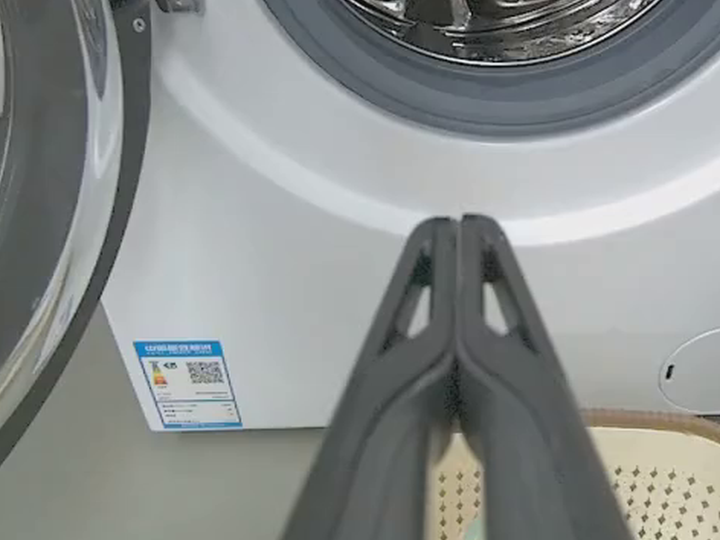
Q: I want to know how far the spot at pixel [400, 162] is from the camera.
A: Roughly 505 mm.
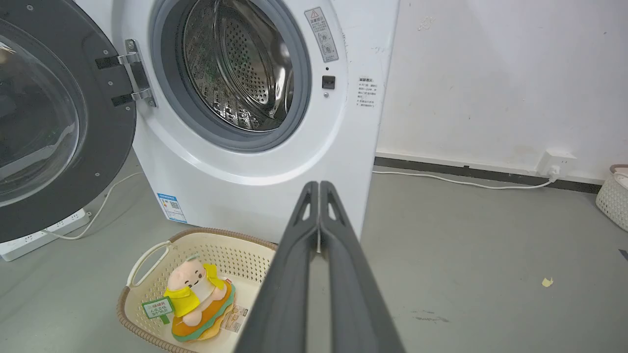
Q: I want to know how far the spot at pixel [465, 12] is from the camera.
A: Roughly 705 mm.
